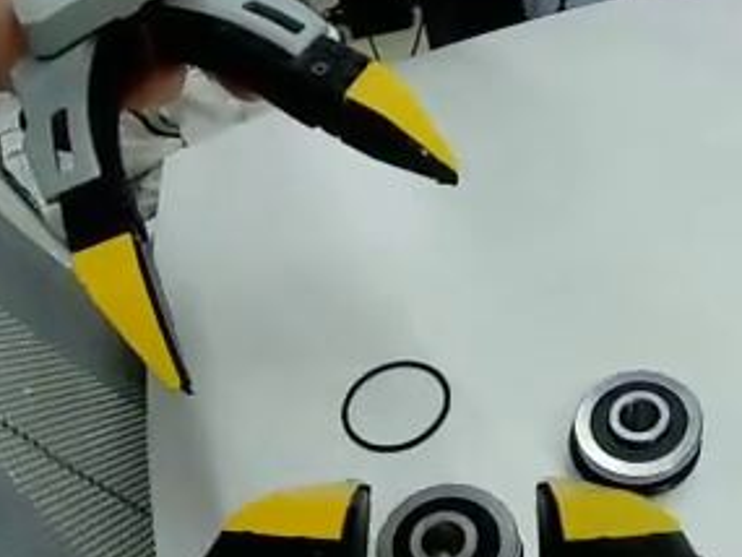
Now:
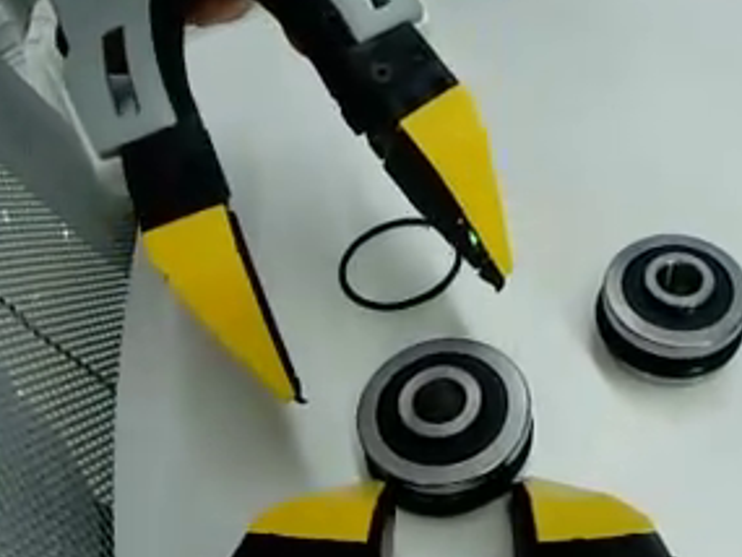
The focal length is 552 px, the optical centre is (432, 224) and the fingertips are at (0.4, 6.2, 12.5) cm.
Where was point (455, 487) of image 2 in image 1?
out of view
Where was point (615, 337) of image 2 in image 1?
[588, 470]
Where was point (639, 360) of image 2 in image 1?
[610, 484]
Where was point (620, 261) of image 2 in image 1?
[588, 402]
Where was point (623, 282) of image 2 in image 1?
[590, 422]
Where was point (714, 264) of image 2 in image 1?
[670, 397]
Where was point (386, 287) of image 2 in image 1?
[385, 430]
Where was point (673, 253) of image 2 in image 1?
[633, 392]
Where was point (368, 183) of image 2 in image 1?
[359, 312]
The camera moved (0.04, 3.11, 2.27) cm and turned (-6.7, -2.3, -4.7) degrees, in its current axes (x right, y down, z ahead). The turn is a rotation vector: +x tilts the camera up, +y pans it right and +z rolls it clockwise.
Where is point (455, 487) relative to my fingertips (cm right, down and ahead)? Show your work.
In image 1: out of view, so can't triangulate
Depth by eye ≈ 10.9 cm
Right of the camera ≈ 0.5 cm
Down from the camera ≈ 5.6 cm
Offset = (right, down, depth) - fingertips = (0.5, 5.6, 10.9) - (0.4, 6.2, 12.5) = (0.1, -0.6, -1.6) cm
Between the fingers? yes
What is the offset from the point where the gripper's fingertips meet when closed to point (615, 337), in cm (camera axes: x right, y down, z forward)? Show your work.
In image 1: (588, 470)
Lens distortion: too large to triangulate
Depth by eye ≈ 13.5 cm
Right of the camera ≈ 4.7 cm
Down from the camera ≈ 2.9 cm
Offset = (right, down, depth) - fingertips = (4.7, 2.9, 13.5) - (0.4, 6.2, 12.5) = (4.3, -3.3, 1.0) cm
Between the fingers? no
